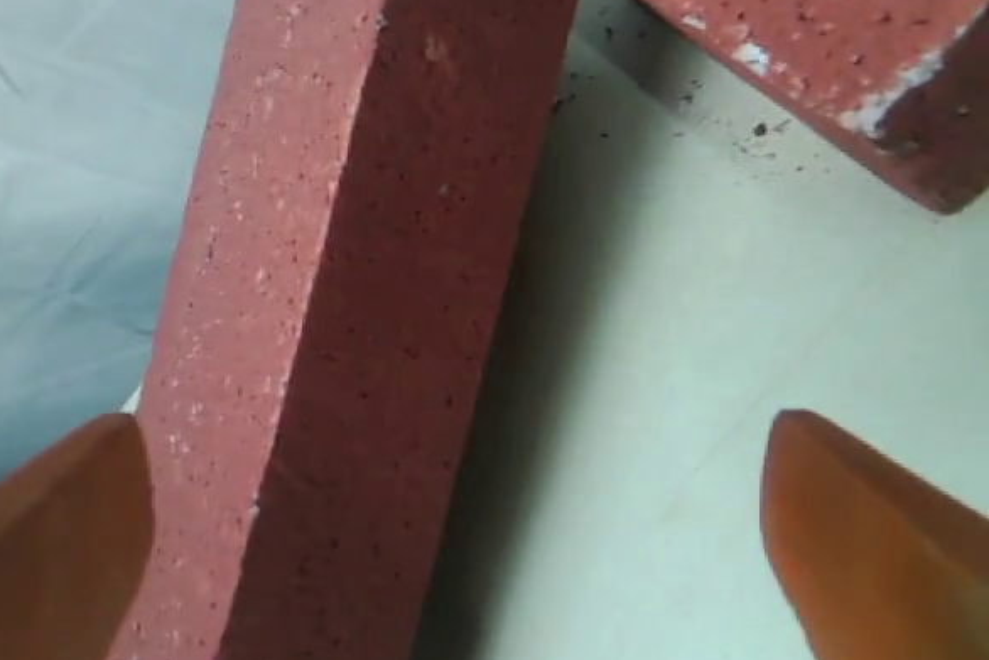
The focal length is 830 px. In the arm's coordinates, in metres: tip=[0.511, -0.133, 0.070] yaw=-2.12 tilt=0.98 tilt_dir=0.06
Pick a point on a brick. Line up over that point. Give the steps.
Brick: at (394, 51)
Where the gripper would land: (730, 522)
Offset right in the image ≈ -0.025 m
Offset up in the image ≈ 0.091 m
Image right, in the arm's axes = (cos(yaw), sin(yaw)) = (cos(-2.12), sin(-2.12)) = (-0.522, -0.853)
Image up, in the arm's axes = (-sin(yaw), cos(yaw)) = (0.853, -0.522)
Move = offset right · image right + offset up · image up = -0.025 · (-0.522, -0.853) + 0.091 · (0.853, -0.522) = (0.091, -0.026) m
Goal = tip + move = (0.511, -0.133) + (0.091, -0.026) = (0.602, -0.159) m
Distance to move = √(0.091² + (-0.026)²) = 0.095 m
Lined up already (within 0.02 m)? 0.095 ≥ 0.02, so no
